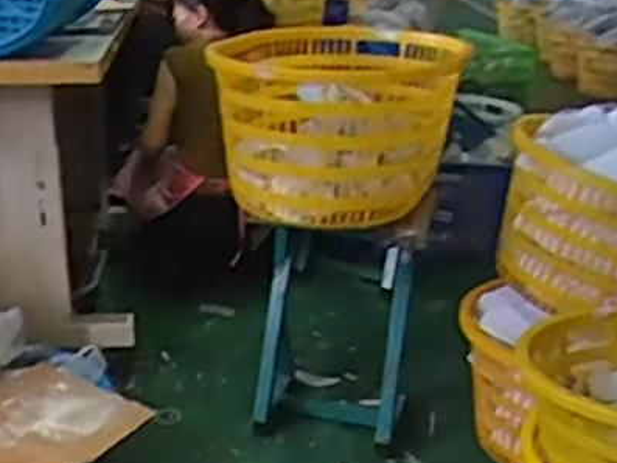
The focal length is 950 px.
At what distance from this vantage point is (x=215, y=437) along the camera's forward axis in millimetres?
1924

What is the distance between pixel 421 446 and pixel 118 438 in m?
0.611

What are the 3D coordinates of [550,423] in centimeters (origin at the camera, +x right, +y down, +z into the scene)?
(33.5, 26.6, 133.7)

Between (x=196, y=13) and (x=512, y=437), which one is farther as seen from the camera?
(x=196, y=13)

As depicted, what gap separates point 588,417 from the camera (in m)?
1.279

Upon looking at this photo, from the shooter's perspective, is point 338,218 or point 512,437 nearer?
point 338,218

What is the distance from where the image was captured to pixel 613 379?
158.0 centimetres

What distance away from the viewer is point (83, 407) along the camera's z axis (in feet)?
5.804

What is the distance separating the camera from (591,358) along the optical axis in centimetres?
163.7

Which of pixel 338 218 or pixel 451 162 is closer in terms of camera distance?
pixel 338 218

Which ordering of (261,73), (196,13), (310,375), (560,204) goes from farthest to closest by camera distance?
1. (196,13)
2. (310,375)
3. (560,204)
4. (261,73)

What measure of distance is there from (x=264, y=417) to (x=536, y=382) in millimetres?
758

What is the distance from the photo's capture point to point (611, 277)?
1653mm

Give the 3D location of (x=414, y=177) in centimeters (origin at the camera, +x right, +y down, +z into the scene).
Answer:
(19.7, -10.0, 178.3)

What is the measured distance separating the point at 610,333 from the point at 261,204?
2.094ft

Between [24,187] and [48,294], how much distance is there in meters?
0.241

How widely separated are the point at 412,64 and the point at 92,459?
97.8 cm

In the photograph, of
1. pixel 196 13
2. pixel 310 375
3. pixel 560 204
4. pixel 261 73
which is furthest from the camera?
pixel 196 13

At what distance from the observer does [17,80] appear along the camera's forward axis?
1713mm

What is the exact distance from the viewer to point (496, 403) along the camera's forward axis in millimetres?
1853

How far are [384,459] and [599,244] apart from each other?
2.002 feet

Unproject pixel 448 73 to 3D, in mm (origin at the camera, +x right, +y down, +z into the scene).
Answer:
(267, -302, 1834)

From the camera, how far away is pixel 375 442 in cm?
190.5
